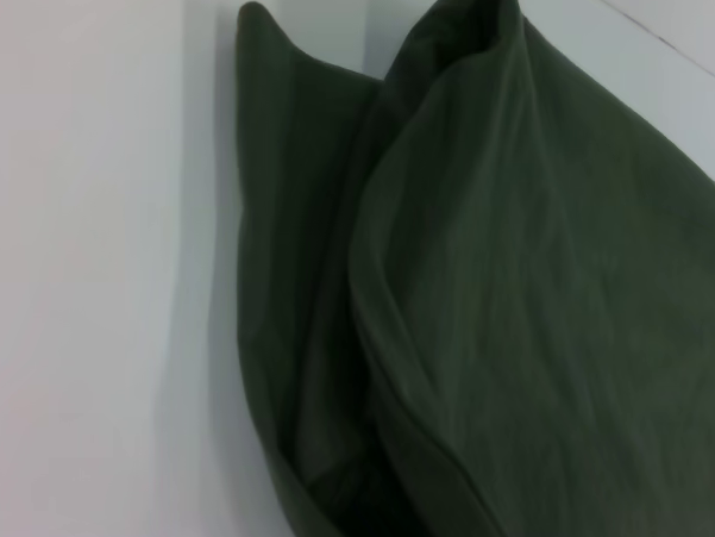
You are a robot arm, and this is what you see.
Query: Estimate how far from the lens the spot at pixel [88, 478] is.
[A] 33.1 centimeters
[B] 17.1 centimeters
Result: B
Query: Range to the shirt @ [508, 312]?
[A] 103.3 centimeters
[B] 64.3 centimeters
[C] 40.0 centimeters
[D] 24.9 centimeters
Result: D
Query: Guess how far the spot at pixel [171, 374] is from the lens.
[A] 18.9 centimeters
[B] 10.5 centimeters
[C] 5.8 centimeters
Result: A
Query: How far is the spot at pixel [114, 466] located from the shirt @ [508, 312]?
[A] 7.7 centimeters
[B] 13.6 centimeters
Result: B
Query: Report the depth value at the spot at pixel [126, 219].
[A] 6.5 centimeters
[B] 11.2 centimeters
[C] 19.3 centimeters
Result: C
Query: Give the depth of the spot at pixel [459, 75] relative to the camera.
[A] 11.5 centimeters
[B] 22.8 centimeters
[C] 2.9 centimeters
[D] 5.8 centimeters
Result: B
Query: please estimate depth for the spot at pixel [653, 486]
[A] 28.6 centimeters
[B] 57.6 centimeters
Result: A
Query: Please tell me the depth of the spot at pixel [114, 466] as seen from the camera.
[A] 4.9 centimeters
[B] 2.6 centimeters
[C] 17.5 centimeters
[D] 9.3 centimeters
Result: C
